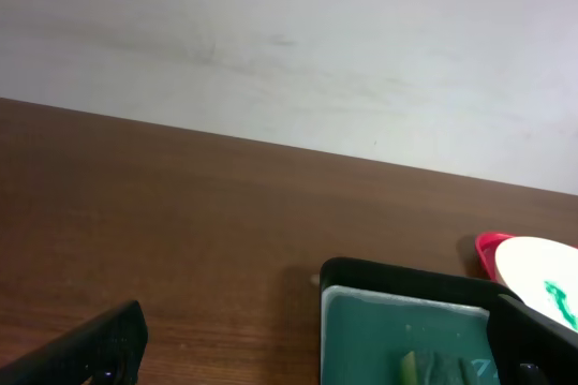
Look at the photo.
Relative to the gripper, is the white plate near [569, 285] on the left? Return a boolean. Answer: false
how much further forward from fingertips to the white plate Answer: approx. 25.3 centimetres
